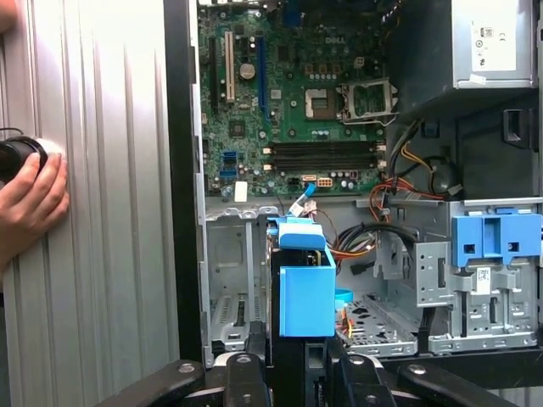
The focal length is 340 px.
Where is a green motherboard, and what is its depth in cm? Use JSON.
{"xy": [299, 99], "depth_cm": 43.8}
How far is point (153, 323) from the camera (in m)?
0.46
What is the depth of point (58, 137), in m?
0.44
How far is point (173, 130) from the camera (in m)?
0.28
